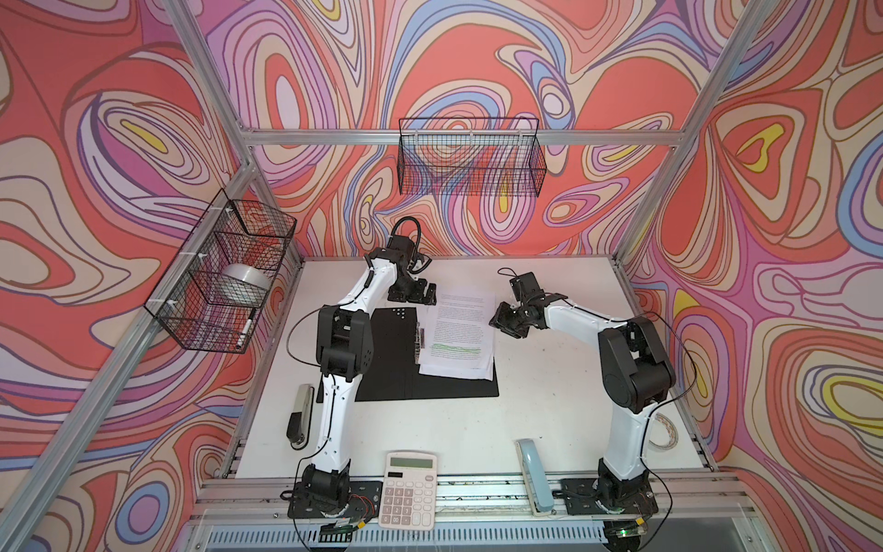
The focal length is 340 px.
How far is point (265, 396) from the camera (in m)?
0.904
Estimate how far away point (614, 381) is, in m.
0.551
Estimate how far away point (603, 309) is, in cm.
110.2
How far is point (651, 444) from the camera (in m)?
0.813
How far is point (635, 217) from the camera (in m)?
1.152
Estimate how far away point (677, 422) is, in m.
0.865
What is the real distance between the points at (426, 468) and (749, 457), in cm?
71.7
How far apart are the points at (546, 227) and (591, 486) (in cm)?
79.5
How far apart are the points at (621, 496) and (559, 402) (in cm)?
25.4
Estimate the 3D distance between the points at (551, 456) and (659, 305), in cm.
60.0
